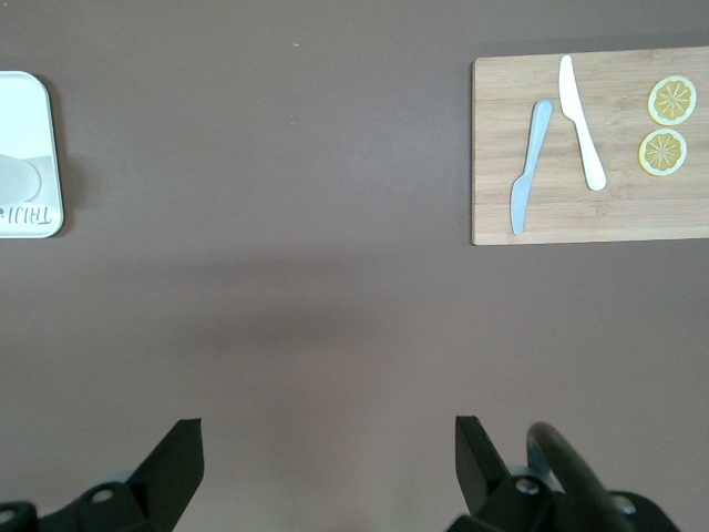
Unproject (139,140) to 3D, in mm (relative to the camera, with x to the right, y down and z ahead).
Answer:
(-298, -174, 582)

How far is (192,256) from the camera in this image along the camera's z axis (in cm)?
60.5

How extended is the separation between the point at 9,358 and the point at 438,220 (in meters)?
0.67

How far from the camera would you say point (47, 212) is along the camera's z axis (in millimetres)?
596

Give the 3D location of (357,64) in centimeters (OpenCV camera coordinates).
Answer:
(0.0, -26.5, 55.8)

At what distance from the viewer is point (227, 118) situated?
1.883ft

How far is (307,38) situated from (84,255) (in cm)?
43.4

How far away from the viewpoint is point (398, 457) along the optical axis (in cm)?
64.4

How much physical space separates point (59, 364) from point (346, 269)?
456 millimetres

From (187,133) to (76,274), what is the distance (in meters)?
0.26

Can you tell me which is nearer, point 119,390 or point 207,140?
point 207,140

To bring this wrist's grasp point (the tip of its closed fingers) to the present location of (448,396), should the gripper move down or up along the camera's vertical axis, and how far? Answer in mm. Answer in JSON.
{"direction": "down", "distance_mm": 128}

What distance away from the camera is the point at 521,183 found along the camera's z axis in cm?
56.3

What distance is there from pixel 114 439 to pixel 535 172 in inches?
28.64

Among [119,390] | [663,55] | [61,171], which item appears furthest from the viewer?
[119,390]

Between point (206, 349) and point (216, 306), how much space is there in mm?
68

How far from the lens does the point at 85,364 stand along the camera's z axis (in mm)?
636

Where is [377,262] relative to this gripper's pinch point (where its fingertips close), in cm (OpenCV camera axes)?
(3.9, -6.8, 43.5)

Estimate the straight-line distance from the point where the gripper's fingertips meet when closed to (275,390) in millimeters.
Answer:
497

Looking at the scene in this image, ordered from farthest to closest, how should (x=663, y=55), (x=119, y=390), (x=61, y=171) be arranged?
1. (x=119, y=390)
2. (x=61, y=171)
3. (x=663, y=55)

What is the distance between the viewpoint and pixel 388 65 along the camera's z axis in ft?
1.83

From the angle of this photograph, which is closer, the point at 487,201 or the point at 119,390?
the point at 487,201

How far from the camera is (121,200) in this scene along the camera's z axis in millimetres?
595

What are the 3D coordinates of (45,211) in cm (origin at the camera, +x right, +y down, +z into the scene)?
(-43.6, -7.9, 59.6)

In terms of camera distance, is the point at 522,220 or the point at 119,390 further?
the point at 119,390

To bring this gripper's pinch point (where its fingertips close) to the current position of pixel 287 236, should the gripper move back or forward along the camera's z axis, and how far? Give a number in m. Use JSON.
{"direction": "forward", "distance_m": 0.433}

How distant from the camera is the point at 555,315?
60.2 cm
